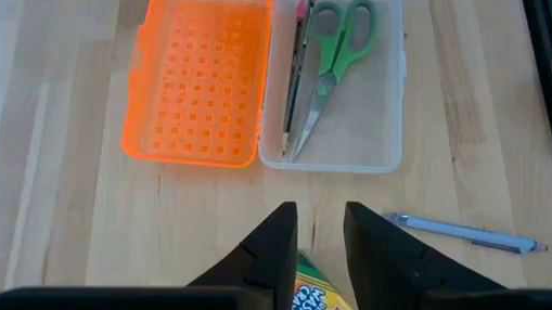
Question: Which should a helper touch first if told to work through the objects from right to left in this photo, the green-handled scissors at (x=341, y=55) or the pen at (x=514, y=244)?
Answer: the pen

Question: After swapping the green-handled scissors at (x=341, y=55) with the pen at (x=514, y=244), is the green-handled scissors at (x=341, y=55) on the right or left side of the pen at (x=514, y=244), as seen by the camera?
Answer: right

